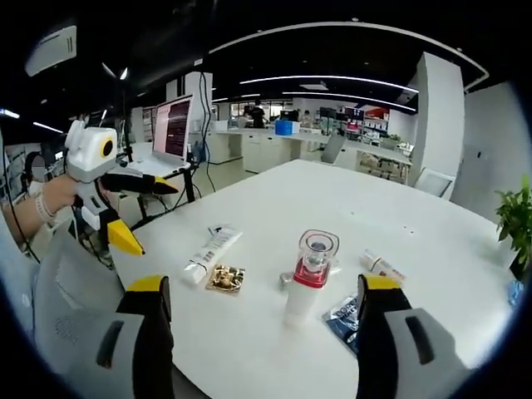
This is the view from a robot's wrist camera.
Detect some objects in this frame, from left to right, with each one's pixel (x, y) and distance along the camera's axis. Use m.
laptop: [168, 155], 0.578 m
white tube: [204, 260], 0.307 m
gold square packet: [224, 278], 0.299 m
blue box: [282, 127], 2.662 m
white bottle with red cap: [318, 248], 0.154 m
gray office chair: [335, 143], 1.914 m
dark blue packet: [342, 319], 0.211 m
white tube: [374, 263], 0.292 m
gray office chair: [386, 143], 3.179 m

